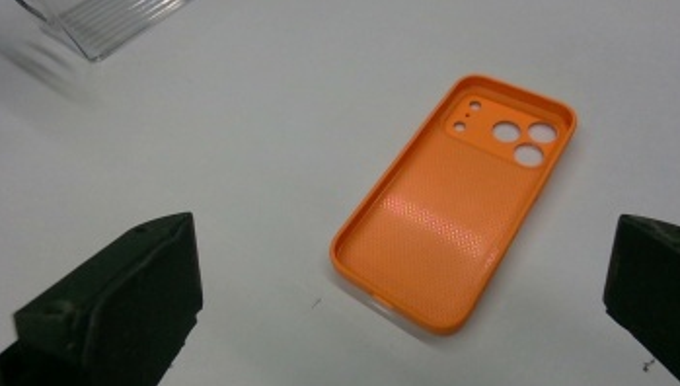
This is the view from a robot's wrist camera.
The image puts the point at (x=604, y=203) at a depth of 21.3cm.
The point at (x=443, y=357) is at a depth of 18.4cm.
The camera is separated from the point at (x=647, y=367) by 16.8cm.
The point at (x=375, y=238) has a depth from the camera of 22.1cm.
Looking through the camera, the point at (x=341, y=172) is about 25.0cm away.
